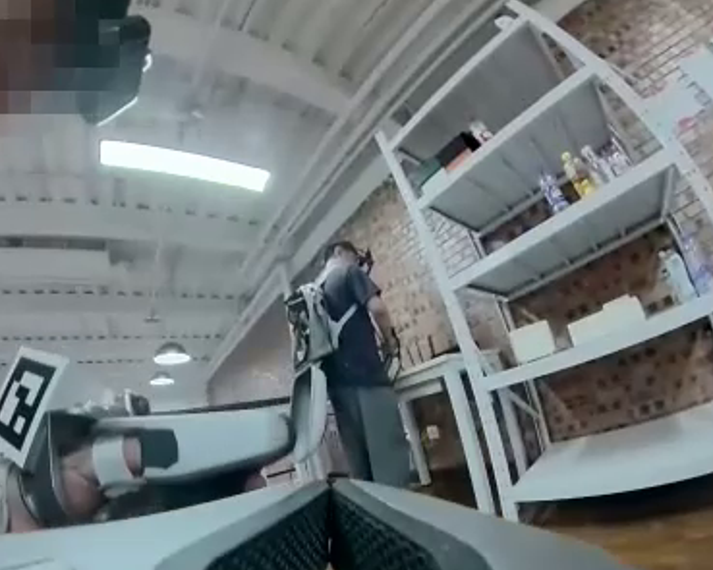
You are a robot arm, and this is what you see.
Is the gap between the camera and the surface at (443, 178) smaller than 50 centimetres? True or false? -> false
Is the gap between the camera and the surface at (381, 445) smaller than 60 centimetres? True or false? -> false
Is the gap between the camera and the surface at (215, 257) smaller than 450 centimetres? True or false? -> true
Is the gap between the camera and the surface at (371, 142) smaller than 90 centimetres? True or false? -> false
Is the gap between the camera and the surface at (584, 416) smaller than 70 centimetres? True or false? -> false
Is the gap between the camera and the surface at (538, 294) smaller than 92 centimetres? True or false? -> false
